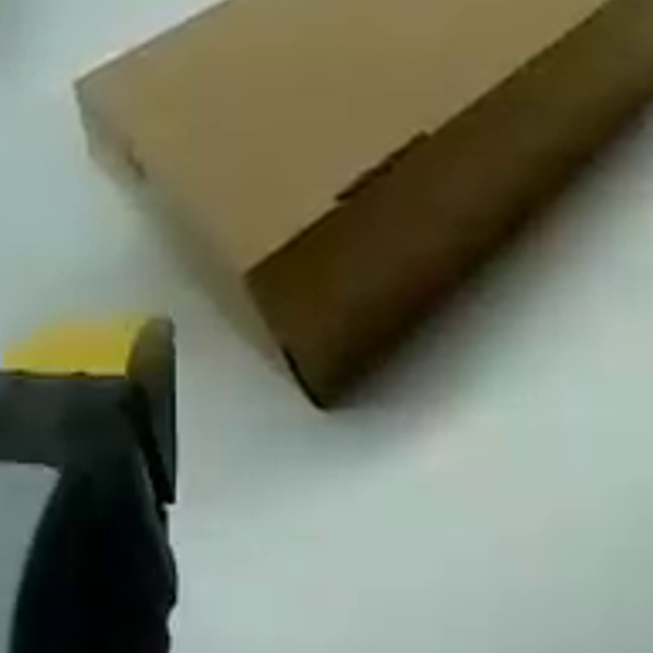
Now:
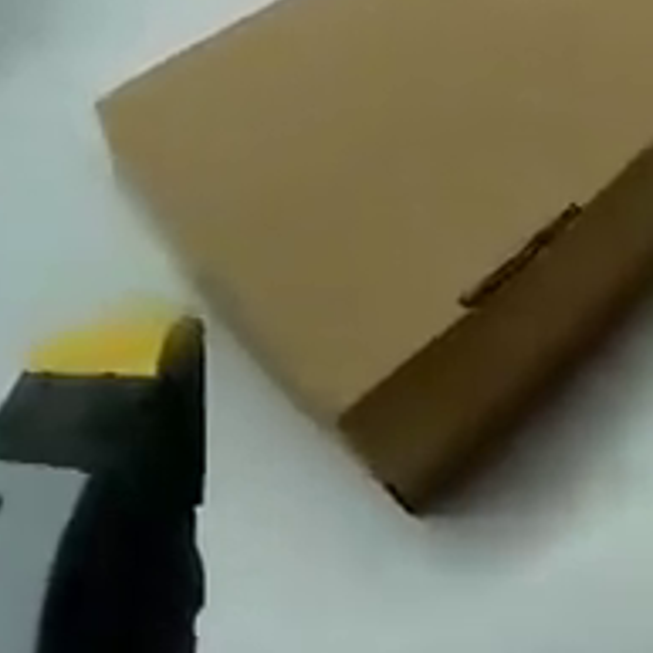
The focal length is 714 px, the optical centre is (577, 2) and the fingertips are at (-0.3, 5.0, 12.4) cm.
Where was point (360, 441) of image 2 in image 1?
[263, 302]
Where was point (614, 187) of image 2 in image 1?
[457, 125]
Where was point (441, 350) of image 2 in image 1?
[322, 236]
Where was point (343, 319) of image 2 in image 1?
[253, 210]
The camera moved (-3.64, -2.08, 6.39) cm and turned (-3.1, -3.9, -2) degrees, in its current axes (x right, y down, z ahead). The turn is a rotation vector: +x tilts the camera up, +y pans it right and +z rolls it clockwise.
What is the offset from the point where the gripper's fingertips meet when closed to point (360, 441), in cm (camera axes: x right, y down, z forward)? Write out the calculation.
Match in image 1: (263, 302)
Lens distortion: too large to triangulate
Depth: about 13.5 cm
Right of the camera: about -4.9 cm
Down from the camera: about 10.0 cm
Offset = (right, down, depth) - fingertips = (-4.9, 10.0, 13.5) - (-0.3, 5.0, 12.4) = (-4.6, 5.0, 1.1) cm
Between the fingers? no
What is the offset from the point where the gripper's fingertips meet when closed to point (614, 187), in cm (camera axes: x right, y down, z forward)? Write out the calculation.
Match in image 1: (457, 125)
Lens distortion: small
Without the rotation = (457, 125) rotated by (3.1, 3.9, 2) degrees = (504, 81)
Parallax in x = 504 - 614 = -110 px
Pixels from centre = 504 - 577 = -73 px
Depth = (focal length * move right - pixels from centre * move ahead) / parallax = (714 * (-3.64) - (-73) * 6.39) / (-110) = (-2598.96 - (-466.47)) / (-110) = -2132.49 / (-110) = 19.4 cm
Right of the camera = (x - centre x) * depth / focal length = (614 - 577) * 19.4 / 714 = 1.0 cm
Down from the camera = (y - centre y) * depth / focal length = (187 - 2) * 19.4 / 714 = 5.0 cm
Offset = (right, down, depth) - fingertips = (1.0, 5.0, 19.4) - (-0.3, 5.0, 12.4) = (1.3, 0.0, 7.0) cm
Between the fingers? no
